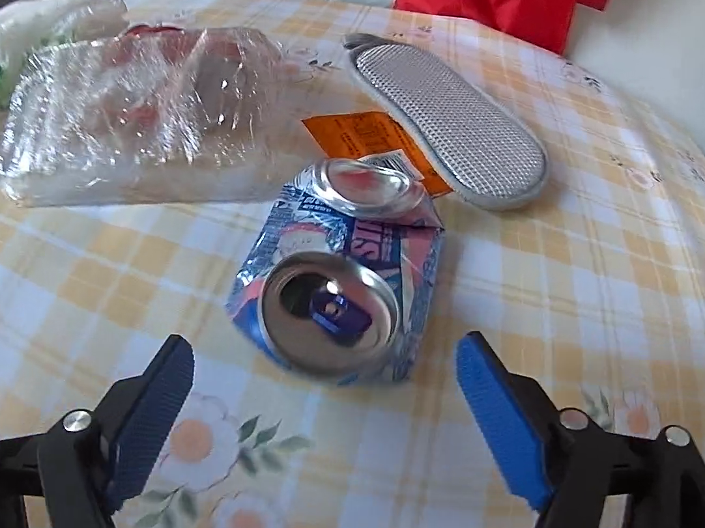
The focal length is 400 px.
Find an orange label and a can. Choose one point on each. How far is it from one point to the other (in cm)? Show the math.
Orange label: pixel (371, 137), depth ≈ 24.0 cm
Can: pixel (328, 313), depth ≈ 14.3 cm
Offset in the image plane ≈ 9.2 cm
Depth offset = 24.0 - 14.3 = 9.7 cm
Distance = √(offset in the image plane² + depth offset²) = √(9.2² + 9.7²) = 13.4 cm
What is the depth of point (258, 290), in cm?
14.1
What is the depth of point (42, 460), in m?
0.05
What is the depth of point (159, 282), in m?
0.17
